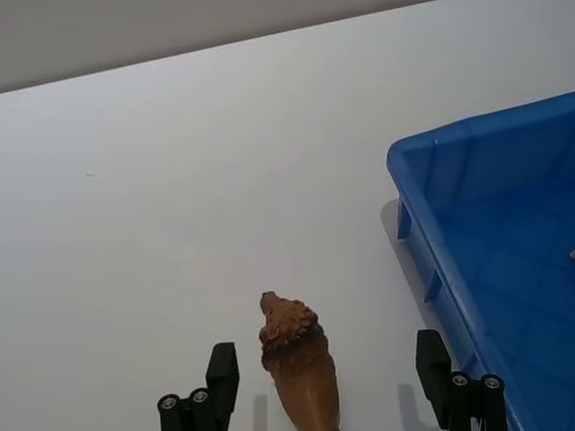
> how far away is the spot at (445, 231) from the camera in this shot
0.295m.
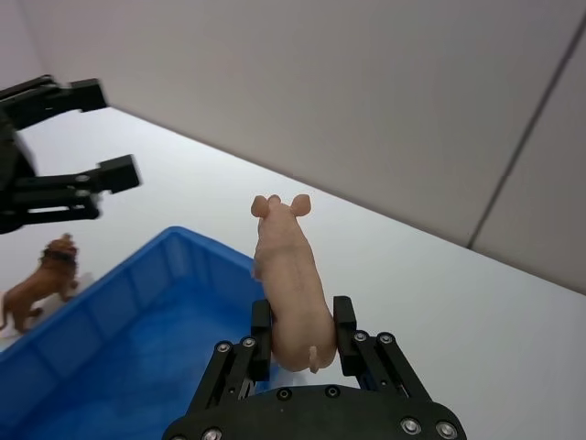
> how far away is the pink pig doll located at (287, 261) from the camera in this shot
0.168m.
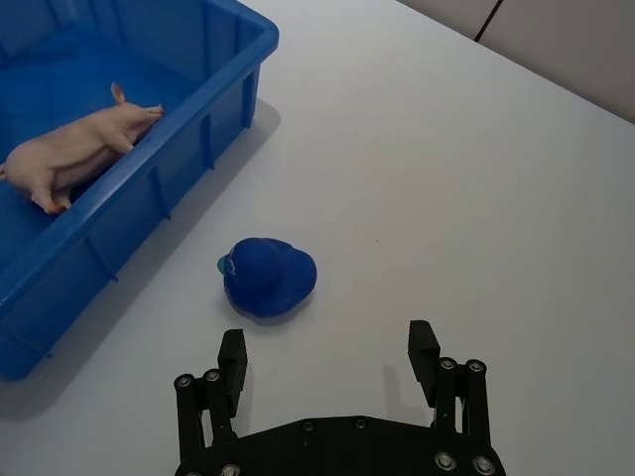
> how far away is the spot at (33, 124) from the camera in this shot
0.246m.
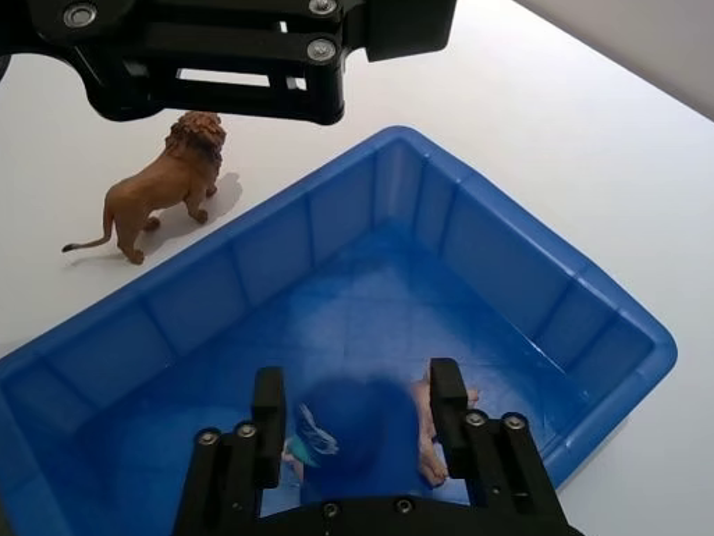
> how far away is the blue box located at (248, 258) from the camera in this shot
0.278m.
